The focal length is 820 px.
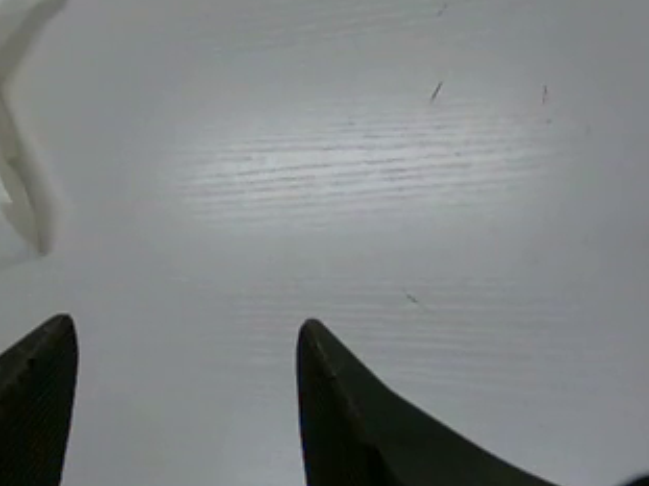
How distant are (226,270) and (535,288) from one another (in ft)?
0.512

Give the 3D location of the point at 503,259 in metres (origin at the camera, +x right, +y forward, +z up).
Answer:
(0.078, 0.376, -0.007)

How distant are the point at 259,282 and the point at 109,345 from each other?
0.368ft

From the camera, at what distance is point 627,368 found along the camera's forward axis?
361mm

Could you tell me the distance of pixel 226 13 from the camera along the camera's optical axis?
0.418 metres

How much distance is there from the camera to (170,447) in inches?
18.32

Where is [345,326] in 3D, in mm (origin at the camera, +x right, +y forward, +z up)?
(9, 411, -41)

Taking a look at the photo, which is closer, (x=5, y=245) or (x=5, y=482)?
(x=5, y=482)

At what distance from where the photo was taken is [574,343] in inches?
14.47

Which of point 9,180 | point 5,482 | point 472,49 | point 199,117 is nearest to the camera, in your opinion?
point 5,482

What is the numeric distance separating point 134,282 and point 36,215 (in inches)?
3.28

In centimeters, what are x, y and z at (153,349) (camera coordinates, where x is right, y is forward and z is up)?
(-9.8, 46.2, -6.1)

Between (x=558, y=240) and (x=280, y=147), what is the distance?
13.9 cm

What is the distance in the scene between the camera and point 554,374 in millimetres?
373

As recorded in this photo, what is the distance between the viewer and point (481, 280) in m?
0.381

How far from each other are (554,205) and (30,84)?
30.8 centimetres

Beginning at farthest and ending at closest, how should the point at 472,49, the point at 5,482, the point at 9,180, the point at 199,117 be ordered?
1. the point at 9,180
2. the point at 199,117
3. the point at 472,49
4. the point at 5,482

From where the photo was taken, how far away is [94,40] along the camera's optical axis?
454 mm

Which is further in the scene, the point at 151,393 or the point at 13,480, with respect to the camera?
the point at 151,393

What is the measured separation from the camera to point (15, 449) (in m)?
0.101

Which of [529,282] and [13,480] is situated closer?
[13,480]

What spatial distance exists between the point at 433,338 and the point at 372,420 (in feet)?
0.985

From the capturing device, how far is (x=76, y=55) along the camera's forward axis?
46.0 centimetres
